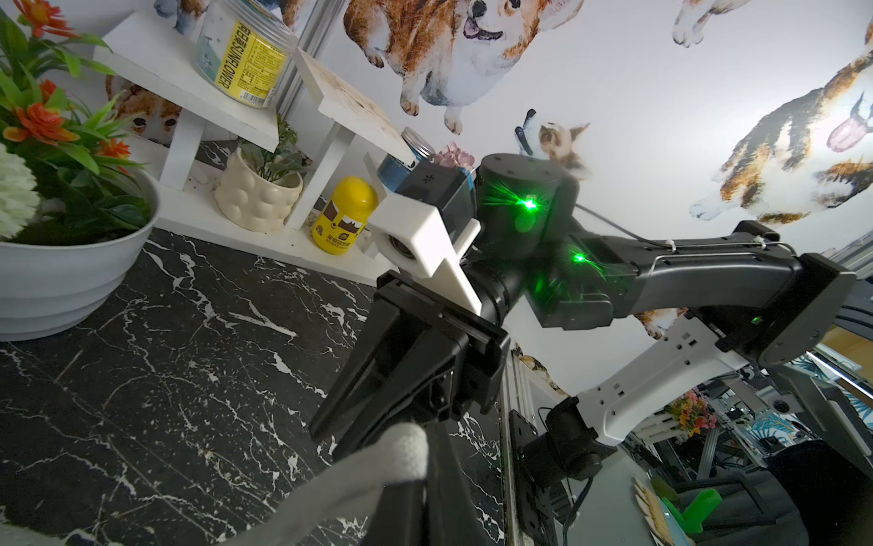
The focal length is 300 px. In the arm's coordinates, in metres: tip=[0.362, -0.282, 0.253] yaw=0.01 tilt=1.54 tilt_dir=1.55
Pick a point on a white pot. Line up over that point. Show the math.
White pot: at (256, 203)
Going straight down, the gripper lands: below the image
Error right in the image ≈ -0.157 m
Error up in the image ≈ 0.346 m
Image right, in the arm's axes = (cos(yaw), sin(yaw)) = (cos(0.01), sin(0.01)) = (1.000, 0.010)
Image up, in the arm's axes = (-sin(yaw), cos(yaw)) = (-0.010, 1.000)
Move = error right × image right + error up × image up = -0.157 × (1.000, 0.010) + 0.346 × (-0.010, 1.000) = (-0.160, 0.344) m
Goal = tip + move = (0.362, -0.282) + (-0.160, 0.344) = (0.202, 0.062) m
Distance to move = √((-0.160)² + 0.344²) = 0.379 m
Lined up before moving (within 0.02 m)? 0.379 ≥ 0.02, so no
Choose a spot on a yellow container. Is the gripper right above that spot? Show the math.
Yellow container: at (341, 222)
Going straight down, the gripper lands: below the image
Error right in the image ≈ -0.051 m
Error up in the image ≈ 0.408 m
Image right, in the arm's axes = (cos(yaw), sin(yaw)) = (cos(0.01), sin(0.01)) = (1.000, 0.010)
Image up, in the arm's axes = (-sin(yaw), cos(yaw)) = (-0.010, 1.000)
Move = error right × image right + error up × image up = -0.051 × (1.000, 0.010) + 0.408 × (-0.010, 1.000) = (-0.055, 0.407) m
Goal = tip + move = (0.362, -0.282) + (-0.055, 0.407) = (0.307, 0.125) m
Distance to move = √((-0.055)² + 0.407²) = 0.411 m
Lined up (within 0.02 m)? 0.411 ≥ 0.02, so no
